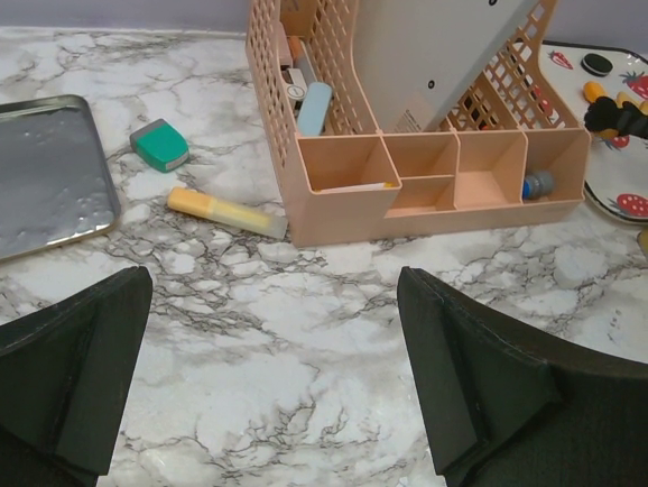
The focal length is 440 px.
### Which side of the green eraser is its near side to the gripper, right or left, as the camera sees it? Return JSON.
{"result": "right"}

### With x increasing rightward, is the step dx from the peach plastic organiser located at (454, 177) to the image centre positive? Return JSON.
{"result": "no"}

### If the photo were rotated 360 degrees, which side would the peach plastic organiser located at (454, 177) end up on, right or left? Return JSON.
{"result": "right"}

